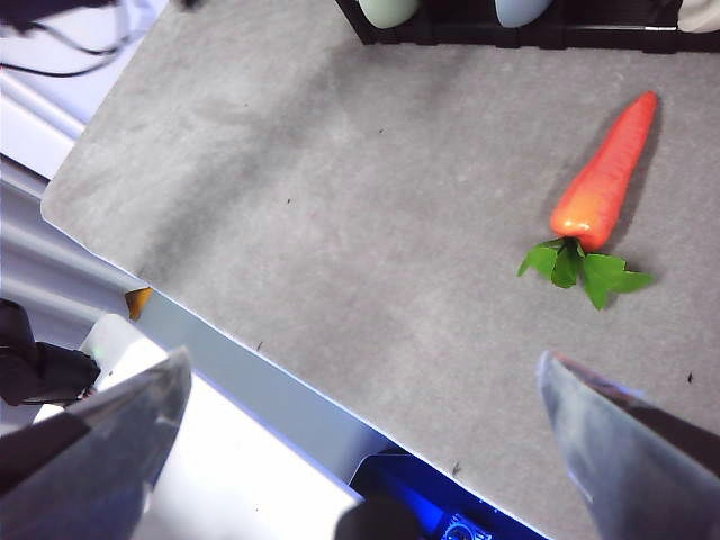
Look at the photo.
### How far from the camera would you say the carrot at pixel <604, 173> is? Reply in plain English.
Estimated at 36 centimetres.

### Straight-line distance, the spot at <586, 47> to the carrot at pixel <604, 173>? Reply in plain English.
approx 15 centimetres

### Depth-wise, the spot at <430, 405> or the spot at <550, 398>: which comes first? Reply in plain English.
The spot at <550, 398> sits closer.

